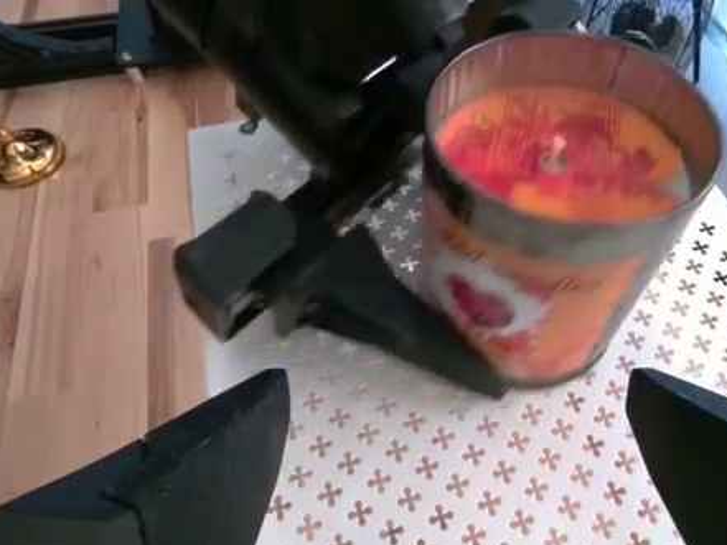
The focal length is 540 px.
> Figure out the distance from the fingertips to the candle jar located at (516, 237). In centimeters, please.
The distance from the fingertips to the candle jar located at (516, 237) is 3.9 cm.
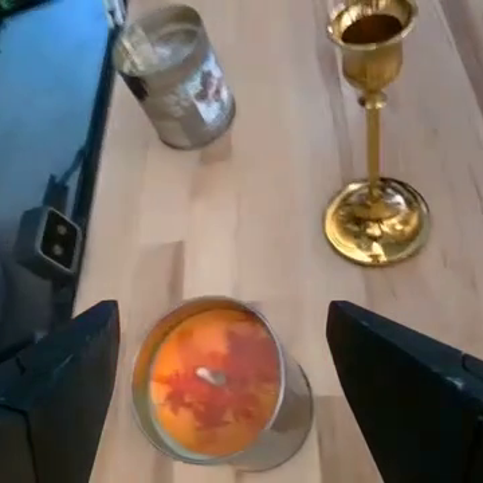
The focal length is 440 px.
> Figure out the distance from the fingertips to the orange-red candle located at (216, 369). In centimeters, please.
The distance from the fingertips to the orange-red candle located at (216, 369) is 11.4 cm.
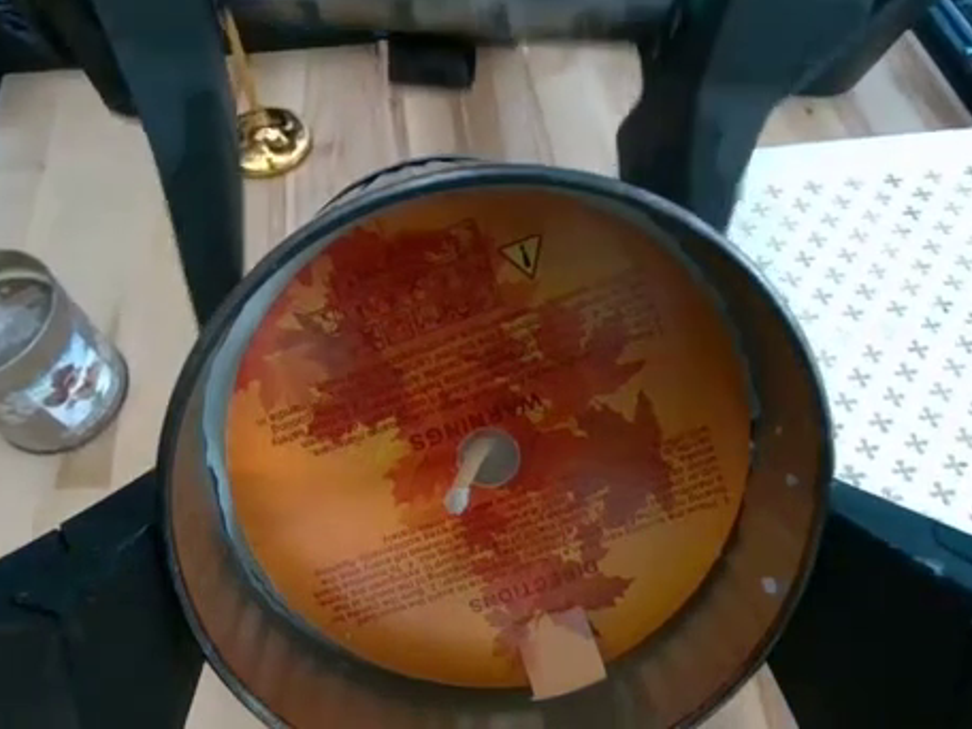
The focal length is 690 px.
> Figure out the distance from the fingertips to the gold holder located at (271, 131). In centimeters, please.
The distance from the fingertips to the gold holder located at (271, 131) is 43.2 cm.
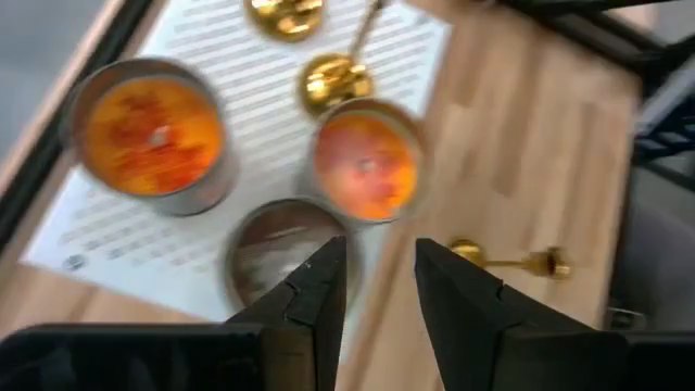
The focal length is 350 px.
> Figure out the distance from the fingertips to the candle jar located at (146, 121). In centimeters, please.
The distance from the fingertips to the candle jar located at (146, 121) is 15.8 cm.
